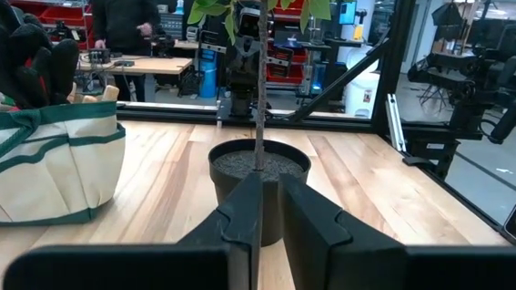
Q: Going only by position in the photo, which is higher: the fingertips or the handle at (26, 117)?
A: The handle at (26, 117) is higher in the photo.
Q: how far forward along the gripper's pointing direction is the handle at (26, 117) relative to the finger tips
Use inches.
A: I'd say 7.7 inches.
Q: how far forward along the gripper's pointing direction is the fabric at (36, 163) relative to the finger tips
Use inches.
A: I'd say 7.2 inches.
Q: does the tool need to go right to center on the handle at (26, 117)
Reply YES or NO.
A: NO
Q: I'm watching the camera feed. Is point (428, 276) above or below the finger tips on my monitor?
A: In the picture, point (428, 276) is below the finger tips.
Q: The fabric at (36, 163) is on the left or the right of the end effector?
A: That's left.
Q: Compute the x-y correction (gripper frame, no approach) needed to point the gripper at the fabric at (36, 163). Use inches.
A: To center the fabric at (36, 163) on the tool axis, the gripper moves 9.1 inches to the left and 3.0 inches down.
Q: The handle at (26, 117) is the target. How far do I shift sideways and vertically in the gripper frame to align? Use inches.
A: It's 9.4 inches to the left and 1.1 inches down in the gripper's frame.
